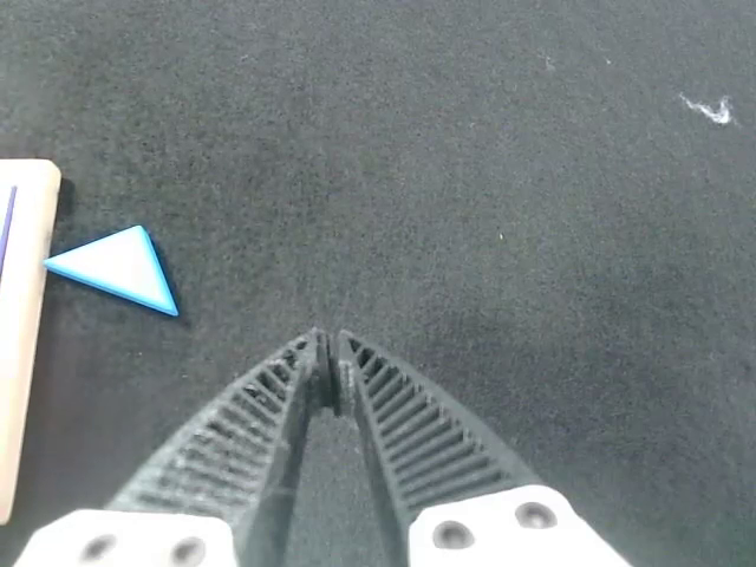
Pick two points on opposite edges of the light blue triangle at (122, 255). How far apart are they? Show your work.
Actual span: about 2.4 cm
Opposite edges: (109, 293), (133, 227)
Span in pixels = sqrt((133 - 109)^2 + (293 - 227)^2) = 70 px
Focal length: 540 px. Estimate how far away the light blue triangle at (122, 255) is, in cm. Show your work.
Depth = focal length * actual span / span in pixels = 540 * 2.4 / 70 = 18.5 cm
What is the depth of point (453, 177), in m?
0.209
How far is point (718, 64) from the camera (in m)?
0.236
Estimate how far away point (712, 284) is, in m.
0.201
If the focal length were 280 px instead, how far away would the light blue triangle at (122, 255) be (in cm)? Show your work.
Depth = focal length * actual span / span in pixels = 280 * 2.4 / 70 = 9.6 cm
